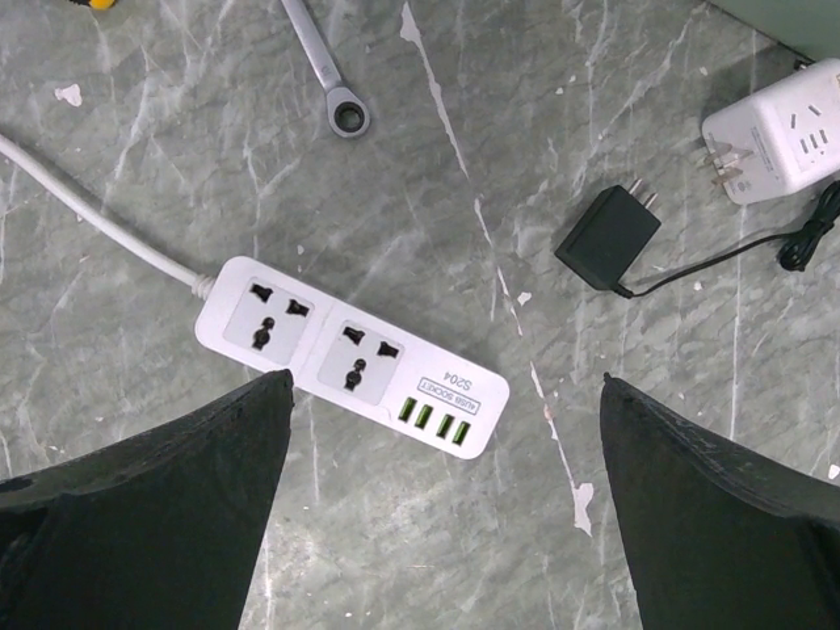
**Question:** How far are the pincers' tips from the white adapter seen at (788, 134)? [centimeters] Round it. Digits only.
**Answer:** 25

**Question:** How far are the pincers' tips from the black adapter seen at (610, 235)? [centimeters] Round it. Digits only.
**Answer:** 19

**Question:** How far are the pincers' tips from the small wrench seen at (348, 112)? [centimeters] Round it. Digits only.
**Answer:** 21

